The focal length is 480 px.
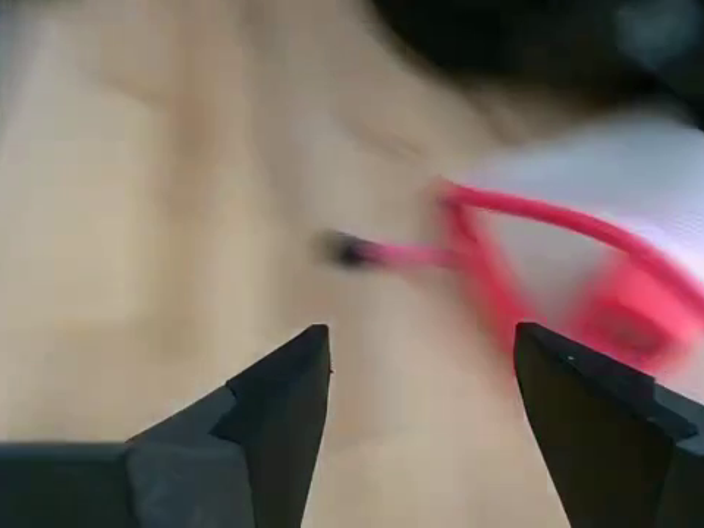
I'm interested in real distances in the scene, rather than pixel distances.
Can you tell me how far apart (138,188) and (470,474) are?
195 mm

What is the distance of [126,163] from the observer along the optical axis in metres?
0.247

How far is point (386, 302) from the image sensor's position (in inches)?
7.40

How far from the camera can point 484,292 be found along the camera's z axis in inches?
7.33

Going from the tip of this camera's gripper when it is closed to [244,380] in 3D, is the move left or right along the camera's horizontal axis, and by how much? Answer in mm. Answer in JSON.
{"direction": "left", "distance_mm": 35}

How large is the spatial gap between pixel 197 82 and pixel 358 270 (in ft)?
0.566

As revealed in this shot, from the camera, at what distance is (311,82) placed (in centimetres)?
28.3

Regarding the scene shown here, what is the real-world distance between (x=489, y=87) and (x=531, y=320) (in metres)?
0.153

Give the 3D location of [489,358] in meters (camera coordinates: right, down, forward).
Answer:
(0.050, 0.035, 0.170)

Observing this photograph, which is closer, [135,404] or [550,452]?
[550,452]

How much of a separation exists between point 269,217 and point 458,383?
112 millimetres

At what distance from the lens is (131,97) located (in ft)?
0.926

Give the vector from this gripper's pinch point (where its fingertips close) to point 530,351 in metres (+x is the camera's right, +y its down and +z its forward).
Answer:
(0.018, -0.001, -0.014)

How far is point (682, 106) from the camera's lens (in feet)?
0.690

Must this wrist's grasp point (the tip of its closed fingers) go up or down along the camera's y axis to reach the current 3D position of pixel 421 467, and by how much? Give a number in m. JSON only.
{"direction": "down", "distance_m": 0.046}

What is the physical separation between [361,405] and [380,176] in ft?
0.374

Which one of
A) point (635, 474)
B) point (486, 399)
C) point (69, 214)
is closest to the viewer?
point (635, 474)

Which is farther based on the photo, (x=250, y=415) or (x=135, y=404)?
(x=135, y=404)

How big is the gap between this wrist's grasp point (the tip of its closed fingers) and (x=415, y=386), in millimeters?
63

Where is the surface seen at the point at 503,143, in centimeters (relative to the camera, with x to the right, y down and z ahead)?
(7.8, -6.2, 23.8)

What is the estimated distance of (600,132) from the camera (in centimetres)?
22.3

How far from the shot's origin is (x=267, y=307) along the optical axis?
0.191 meters

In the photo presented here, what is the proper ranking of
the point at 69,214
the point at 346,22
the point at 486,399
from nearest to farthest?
the point at 486,399
the point at 69,214
the point at 346,22

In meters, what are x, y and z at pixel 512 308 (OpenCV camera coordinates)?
(0.062, 0.017, 0.179)

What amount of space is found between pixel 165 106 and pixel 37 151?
0.068 m

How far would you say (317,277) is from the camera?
19.7 cm
